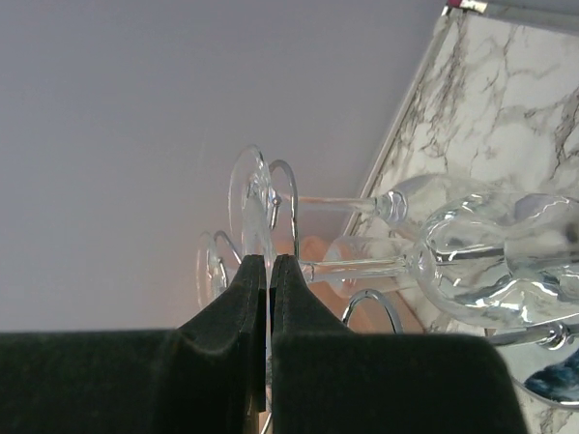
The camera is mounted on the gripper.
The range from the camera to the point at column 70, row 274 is 54.8 cm.
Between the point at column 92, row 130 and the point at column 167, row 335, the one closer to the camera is the point at column 167, row 335.
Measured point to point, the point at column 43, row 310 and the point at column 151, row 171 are 27.7 cm apart.
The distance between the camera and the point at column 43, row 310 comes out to 56.4 cm.
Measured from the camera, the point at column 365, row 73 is 56.1 cm away.
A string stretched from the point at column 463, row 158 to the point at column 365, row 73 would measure 18.9 cm.
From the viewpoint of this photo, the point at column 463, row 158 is 50.0 cm away.
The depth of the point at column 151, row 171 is 51.2 cm.
